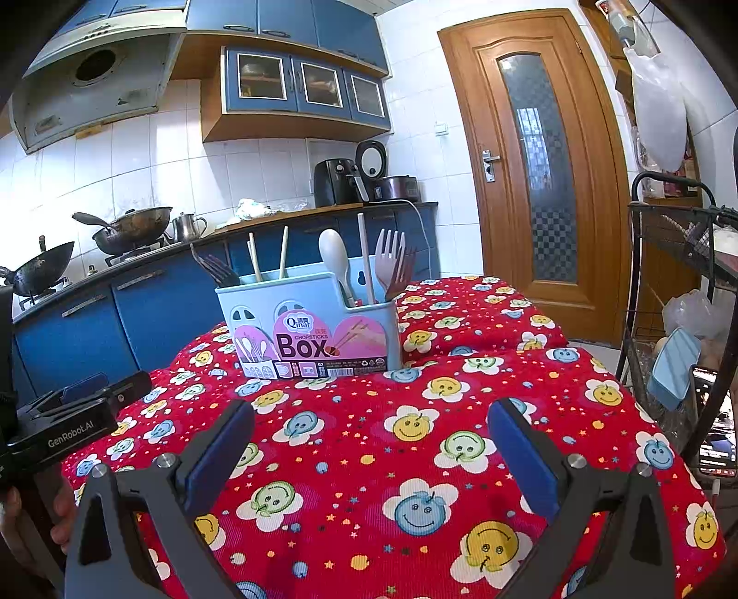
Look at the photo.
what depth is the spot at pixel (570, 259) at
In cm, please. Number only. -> 116.2
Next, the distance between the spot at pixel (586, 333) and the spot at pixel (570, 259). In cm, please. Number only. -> 41.5
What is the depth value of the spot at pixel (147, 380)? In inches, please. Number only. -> 6.3
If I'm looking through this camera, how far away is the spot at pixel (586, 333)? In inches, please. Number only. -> 47.7
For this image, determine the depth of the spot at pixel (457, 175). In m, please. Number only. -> 1.406
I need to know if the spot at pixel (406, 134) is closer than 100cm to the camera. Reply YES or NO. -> NO
